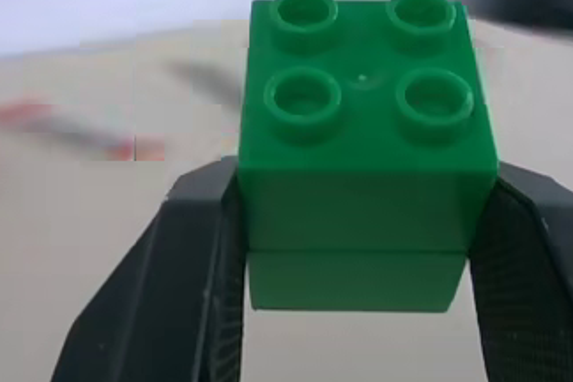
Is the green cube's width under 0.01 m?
No.

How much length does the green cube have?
0.05 m.

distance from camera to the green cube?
0.09 m.

